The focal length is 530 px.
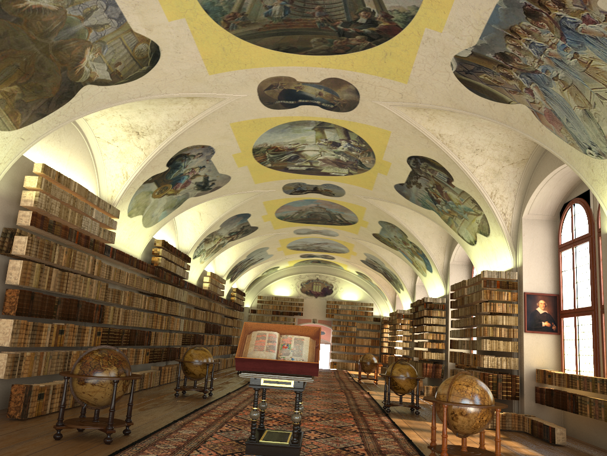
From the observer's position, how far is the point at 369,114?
13069 mm

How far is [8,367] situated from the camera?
31.2ft

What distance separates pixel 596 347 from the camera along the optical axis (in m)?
11.2

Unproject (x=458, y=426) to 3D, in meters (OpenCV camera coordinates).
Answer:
(2.34, 2.84, 7.95)

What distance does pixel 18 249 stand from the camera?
32.6ft

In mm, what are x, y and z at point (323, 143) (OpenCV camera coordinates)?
(605, -2790, 15537)

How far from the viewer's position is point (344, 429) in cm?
1077

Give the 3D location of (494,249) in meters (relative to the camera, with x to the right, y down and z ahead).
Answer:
(5.40, 0.30, 14.89)

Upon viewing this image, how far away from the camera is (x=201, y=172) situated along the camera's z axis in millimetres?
16303

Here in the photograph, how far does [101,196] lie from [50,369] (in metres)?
5.14

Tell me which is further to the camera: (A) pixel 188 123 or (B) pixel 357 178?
(B) pixel 357 178

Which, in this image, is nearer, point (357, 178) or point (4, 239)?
point (4, 239)

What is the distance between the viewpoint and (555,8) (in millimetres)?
7359

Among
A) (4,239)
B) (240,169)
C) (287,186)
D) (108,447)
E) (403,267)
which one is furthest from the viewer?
(403,267)

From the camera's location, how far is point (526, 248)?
1344 cm

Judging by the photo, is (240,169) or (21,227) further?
(240,169)

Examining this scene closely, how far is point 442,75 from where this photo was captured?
1026 cm

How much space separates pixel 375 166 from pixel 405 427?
796 cm

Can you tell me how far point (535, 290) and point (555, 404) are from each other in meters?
2.88

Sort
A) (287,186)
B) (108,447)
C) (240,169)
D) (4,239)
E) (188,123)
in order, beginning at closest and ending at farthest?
1. (108,447)
2. (4,239)
3. (188,123)
4. (240,169)
5. (287,186)

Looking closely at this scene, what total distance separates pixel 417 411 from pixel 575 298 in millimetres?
5027

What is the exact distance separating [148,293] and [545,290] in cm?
1201

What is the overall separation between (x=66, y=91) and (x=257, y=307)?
96.8ft
